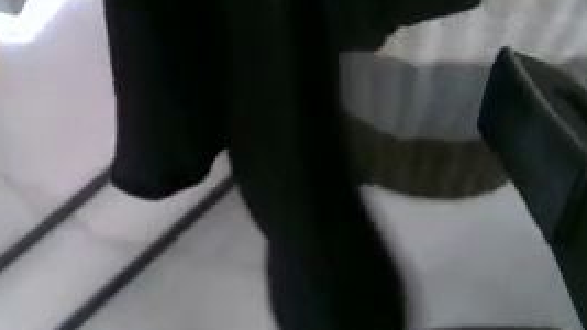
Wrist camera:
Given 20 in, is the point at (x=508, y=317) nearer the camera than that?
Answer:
No
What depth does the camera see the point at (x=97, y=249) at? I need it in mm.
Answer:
Close to 989 mm.
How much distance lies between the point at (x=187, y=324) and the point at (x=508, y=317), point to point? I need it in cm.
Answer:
approx 39.9 cm
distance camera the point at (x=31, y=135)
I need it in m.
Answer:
Approximately 1.073 m.
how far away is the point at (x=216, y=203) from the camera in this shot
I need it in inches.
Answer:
40.8 in, roughly.
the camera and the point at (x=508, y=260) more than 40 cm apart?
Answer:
Yes
